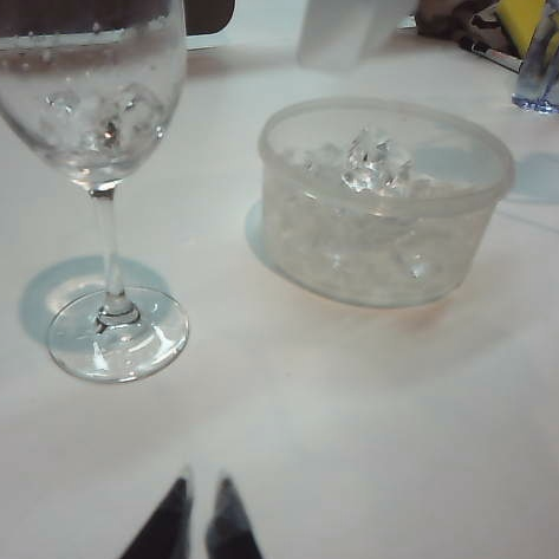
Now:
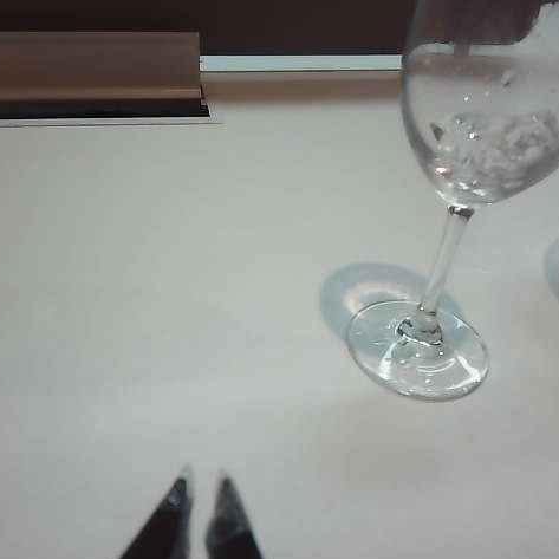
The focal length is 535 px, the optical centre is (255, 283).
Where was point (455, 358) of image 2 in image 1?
[154, 333]
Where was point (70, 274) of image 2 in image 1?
out of view
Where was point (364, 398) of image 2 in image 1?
[64, 398]
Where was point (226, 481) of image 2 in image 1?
moved
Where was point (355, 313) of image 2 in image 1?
[57, 313]
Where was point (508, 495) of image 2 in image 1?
[203, 448]
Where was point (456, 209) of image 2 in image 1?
[91, 192]
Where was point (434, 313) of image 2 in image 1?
[123, 295]
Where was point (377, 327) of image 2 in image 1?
[80, 322]
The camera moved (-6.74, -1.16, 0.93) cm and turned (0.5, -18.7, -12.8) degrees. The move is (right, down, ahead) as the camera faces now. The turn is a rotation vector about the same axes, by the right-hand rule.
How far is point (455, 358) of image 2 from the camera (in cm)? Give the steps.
Match in image 1: (154, 333)
Lens distortion: small
Corrected for the turn = (154, 333) rotated by (-0.5, 18.7, 12.8) degrees = (320, 333)
Shift in x = 320 − 455 = -135 px
Pixels from centre = 320 − 255 = 65 px
Depth = (focal length × move right − pixels from centre × move ahead) ÷ shift = (535 × (-6.74) − 65 × 0.93) ÷ (-135) = (-3605.9 − 60.45) ÷ (-135) = -3666.35 ÷ (-135) = 27.2 cm
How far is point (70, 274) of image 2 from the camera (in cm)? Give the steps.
Match in image 1: out of view, so can't triangulate
Depth by eye ≈ 32.7 cm
